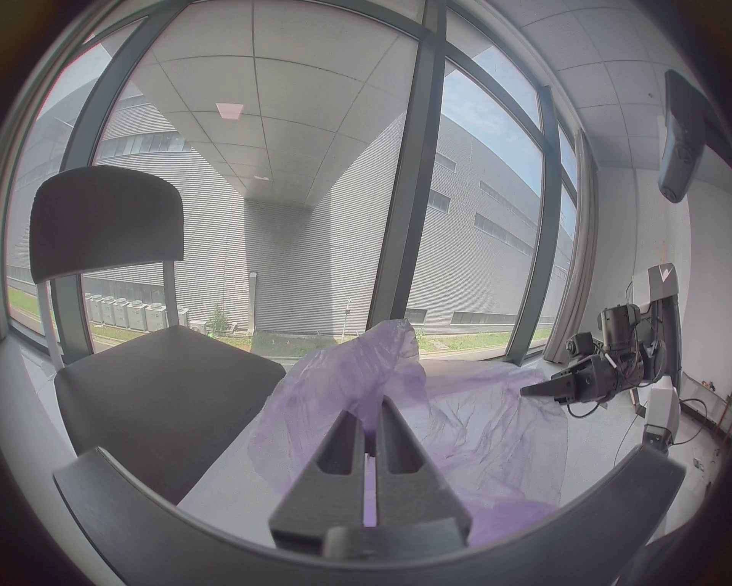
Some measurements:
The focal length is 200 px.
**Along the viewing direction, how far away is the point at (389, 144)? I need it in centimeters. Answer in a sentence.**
The camera depth at the point at (389, 144) is 72.5 cm.

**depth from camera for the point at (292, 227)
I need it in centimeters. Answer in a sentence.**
In camera coordinates, the point at (292, 227) has a depth of 68.6 cm.

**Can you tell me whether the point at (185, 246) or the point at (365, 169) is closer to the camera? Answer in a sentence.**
Between the point at (185, 246) and the point at (365, 169), the one closer to the camera is the point at (185, 246).

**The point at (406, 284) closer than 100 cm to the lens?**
yes

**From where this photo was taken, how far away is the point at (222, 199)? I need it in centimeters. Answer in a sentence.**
From the viewpoint of this photo, the point at (222, 199) is 58.3 cm away.

